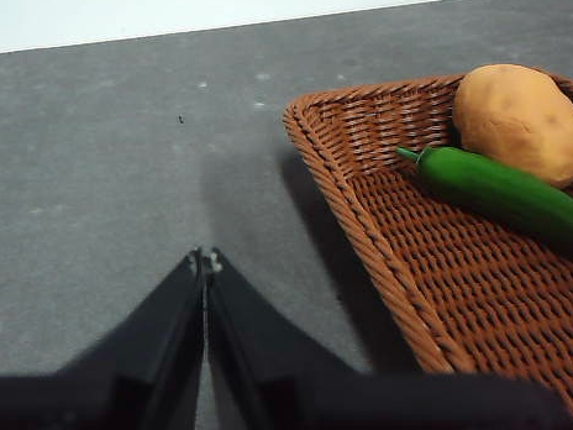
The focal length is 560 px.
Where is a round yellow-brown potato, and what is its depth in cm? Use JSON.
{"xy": [514, 119], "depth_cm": 33.2}
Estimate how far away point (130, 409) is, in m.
0.060
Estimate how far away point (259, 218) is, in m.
0.380
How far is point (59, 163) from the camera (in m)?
0.474
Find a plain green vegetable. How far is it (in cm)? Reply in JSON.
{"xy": [471, 181], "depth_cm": 33.1}
